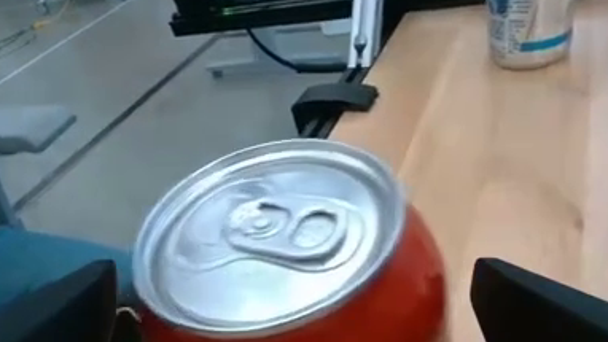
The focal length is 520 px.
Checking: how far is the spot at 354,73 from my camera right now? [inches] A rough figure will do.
In camera coordinates, the spot at 354,73 has a depth of 17 inches.
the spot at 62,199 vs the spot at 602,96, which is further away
Given the spot at 62,199 and the spot at 602,96, the farther one from the lens is the spot at 62,199.
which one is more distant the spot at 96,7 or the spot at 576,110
As for the spot at 96,7 and the spot at 576,110, the farther away is the spot at 96,7.
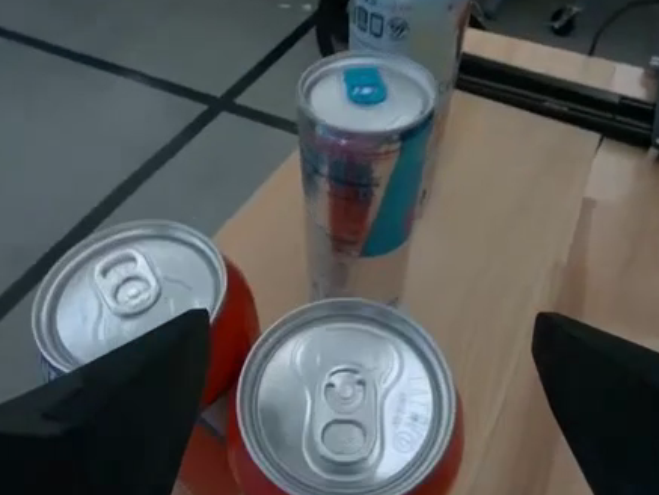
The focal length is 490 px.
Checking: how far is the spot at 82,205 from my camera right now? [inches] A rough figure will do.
In camera coordinates, the spot at 82,205 has a depth of 67 inches.
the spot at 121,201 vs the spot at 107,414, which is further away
Given the spot at 121,201 and the spot at 107,414, the farther one from the lens is the spot at 121,201.
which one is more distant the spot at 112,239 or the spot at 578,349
As for the spot at 112,239 and the spot at 578,349, the farther away is the spot at 112,239.
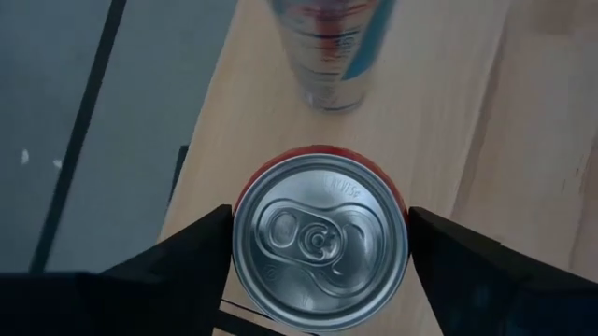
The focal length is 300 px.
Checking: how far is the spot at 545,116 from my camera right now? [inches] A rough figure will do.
In camera coordinates, the spot at 545,116 has a depth of 13 inches.
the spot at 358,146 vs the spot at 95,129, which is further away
Given the spot at 358,146 and the spot at 95,129, the farther one from the lens is the spot at 95,129.
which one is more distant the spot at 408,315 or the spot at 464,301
As for the spot at 408,315 and the spot at 464,301, the farther away is the spot at 408,315.
